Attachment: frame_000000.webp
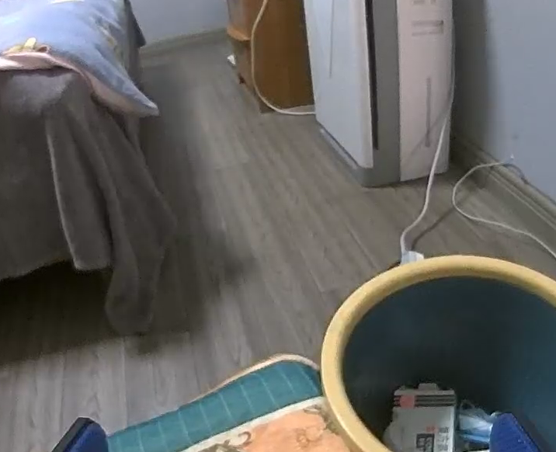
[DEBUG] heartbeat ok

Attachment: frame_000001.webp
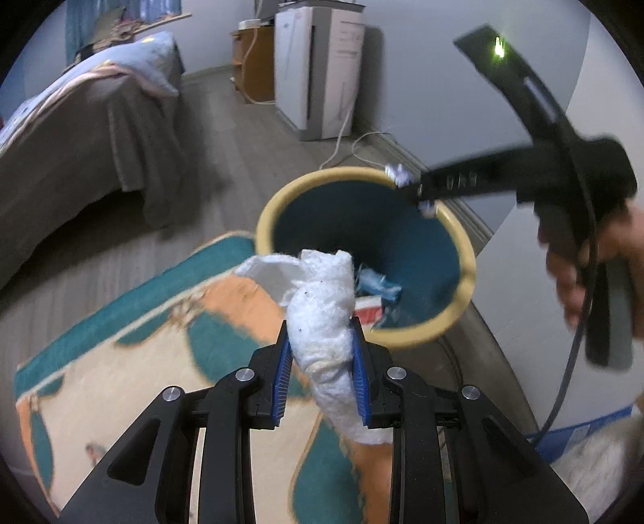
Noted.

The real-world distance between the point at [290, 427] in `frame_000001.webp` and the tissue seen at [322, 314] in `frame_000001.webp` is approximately 5.3 inches.
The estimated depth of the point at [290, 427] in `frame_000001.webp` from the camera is 6.8 inches.
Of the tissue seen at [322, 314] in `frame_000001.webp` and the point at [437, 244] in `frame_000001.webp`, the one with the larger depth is the point at [437, 244] in `frame_000001.webp`.
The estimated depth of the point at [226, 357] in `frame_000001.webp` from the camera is 8.1 inches.
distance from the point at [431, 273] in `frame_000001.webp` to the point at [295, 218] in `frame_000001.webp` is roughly 8.3 inches
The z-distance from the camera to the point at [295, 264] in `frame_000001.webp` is 4.6 inches.
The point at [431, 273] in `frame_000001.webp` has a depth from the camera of 13.6 inches.
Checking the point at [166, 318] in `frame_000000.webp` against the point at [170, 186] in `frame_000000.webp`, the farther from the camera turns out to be the point at [170, 186] in `frame_000000.webp`.
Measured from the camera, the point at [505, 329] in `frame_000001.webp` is 17.2 inches away.
